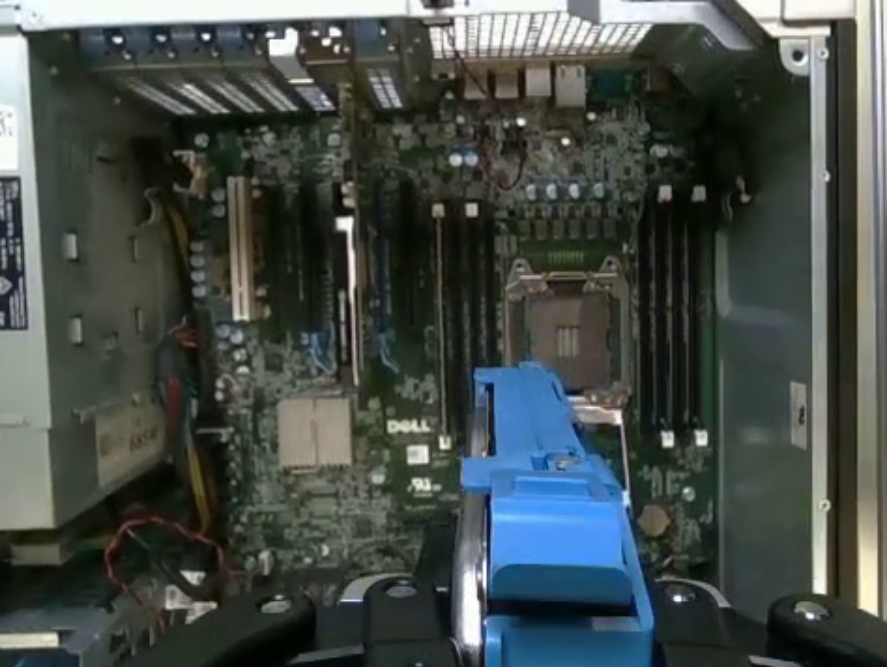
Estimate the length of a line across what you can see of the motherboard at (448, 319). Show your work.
Actual size ≈ 25.3 cm
Opposite edges: (445, 100), (451, 507)
Size in pixels = √((451 - 445)² + (507 - 100)²) = 407 px
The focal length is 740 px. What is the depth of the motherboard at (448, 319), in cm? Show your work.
Distance = focal length · actual size / size in pixels = 740 · 25.3 / 407 = 46.0 cm
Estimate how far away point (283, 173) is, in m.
0.457
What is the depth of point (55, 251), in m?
0.322
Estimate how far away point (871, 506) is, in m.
0.499
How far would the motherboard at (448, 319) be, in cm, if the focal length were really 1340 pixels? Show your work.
Distance = focal length · actual size / size in pixels = 1340 · 25.3 / 407 = 83.3 cm
